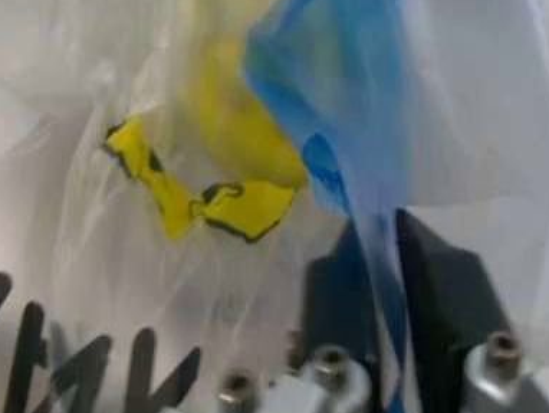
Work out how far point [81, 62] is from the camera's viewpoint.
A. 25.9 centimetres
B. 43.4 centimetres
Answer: A
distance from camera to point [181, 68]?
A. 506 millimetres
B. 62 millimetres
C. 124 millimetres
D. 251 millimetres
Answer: D
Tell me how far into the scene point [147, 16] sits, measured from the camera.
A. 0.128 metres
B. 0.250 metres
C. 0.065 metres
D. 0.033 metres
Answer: B
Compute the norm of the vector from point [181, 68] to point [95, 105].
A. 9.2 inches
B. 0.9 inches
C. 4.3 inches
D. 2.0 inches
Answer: D
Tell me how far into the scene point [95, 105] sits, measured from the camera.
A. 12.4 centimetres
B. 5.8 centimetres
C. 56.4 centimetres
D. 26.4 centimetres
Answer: D
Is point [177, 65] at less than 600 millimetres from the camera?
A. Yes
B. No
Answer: A
